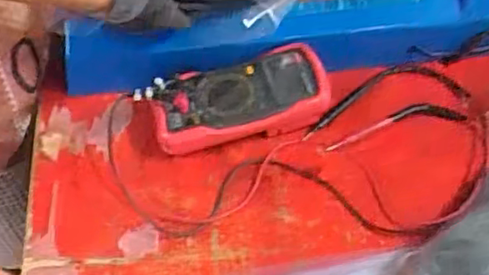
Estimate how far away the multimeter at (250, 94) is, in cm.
72.6
